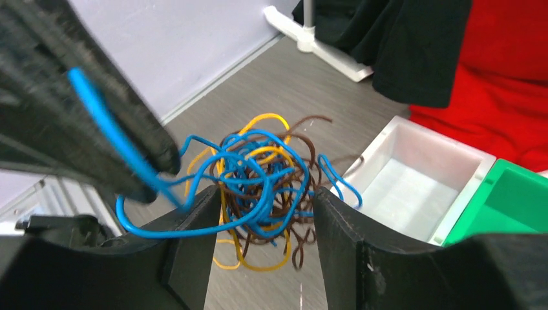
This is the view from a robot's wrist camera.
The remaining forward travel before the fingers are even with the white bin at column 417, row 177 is 5.8 inches.
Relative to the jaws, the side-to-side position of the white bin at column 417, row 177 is 8.3 inches to the right.
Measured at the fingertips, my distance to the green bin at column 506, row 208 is 13.4 inches.
